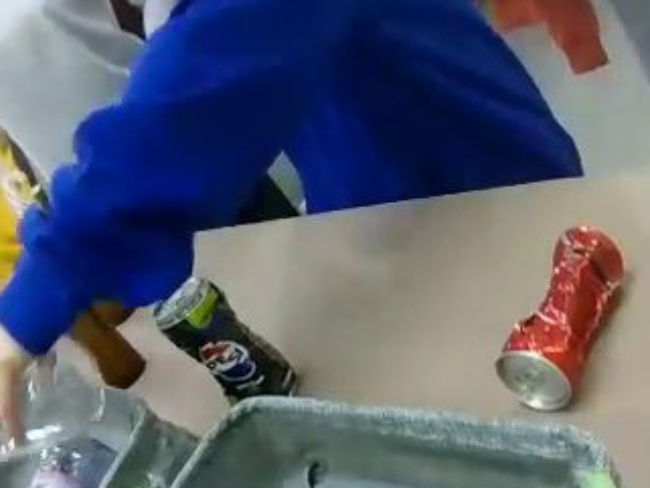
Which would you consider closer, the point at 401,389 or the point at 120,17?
the point at 401,389

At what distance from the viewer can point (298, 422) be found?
0.46m

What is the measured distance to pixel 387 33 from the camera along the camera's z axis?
0.73m

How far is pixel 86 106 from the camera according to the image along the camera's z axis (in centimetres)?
113.1

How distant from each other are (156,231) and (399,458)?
26.8cm

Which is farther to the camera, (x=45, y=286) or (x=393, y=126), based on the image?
(x=393, y=126)

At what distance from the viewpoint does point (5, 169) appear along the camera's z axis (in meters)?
1.34

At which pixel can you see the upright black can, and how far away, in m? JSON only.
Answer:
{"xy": [223, 341], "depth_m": 0.588}

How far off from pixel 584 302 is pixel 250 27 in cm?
32.0

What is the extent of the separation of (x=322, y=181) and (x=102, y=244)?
399mm

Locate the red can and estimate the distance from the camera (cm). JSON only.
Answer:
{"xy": [561, 322], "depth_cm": 44.1}

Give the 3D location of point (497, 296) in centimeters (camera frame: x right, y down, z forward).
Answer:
(13.8, 4.1, 57.7)

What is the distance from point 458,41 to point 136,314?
1.855 ft

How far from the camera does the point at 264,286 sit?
0.83 metres

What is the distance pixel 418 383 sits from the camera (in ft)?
1.80

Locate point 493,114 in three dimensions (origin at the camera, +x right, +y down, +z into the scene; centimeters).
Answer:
(18.2, -14.4, 78.0)

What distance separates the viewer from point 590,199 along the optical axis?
0.60 m

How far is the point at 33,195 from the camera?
50.92 inches

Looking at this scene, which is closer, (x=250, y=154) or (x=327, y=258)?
(x=250, y=154)
